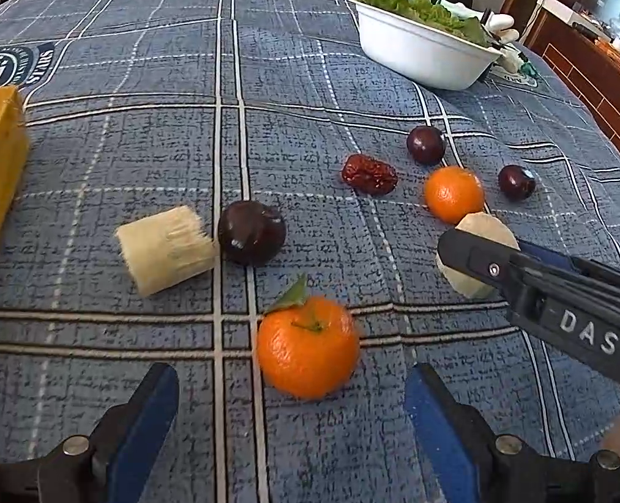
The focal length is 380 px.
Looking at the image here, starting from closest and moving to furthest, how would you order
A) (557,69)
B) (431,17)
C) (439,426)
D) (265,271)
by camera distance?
(439,426) < (265,271) < (431,17) < (557,69)

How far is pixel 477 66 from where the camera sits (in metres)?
0.270

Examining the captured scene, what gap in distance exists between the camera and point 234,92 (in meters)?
0.243

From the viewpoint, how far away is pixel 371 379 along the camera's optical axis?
5.66 inches

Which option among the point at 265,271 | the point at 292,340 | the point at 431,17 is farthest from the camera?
the point at 431,17

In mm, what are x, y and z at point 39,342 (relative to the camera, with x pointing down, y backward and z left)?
(36, -119, 108)

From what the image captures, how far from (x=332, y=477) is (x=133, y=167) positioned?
17.6 cm

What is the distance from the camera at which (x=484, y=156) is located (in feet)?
0.855

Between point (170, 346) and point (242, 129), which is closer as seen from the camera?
point (170, 346)

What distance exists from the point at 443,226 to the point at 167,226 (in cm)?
14.9

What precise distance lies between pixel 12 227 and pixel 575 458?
0.311 m

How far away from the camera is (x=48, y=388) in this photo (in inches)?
4.33

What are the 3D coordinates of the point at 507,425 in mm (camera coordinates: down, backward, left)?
(79, -143, -92)

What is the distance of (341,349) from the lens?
0.122m

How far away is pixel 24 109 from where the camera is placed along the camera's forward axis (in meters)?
0.194

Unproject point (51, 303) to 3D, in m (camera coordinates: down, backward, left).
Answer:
(0.021, -0.130, 0.108)

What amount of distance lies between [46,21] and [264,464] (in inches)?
18.68

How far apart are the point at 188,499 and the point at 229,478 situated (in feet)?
0.054

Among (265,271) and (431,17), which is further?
(431,17)

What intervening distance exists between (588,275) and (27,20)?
0.566m

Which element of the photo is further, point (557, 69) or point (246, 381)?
point (557, 69)

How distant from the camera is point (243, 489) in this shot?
4.28 inches

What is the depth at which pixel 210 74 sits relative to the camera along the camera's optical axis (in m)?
0.251
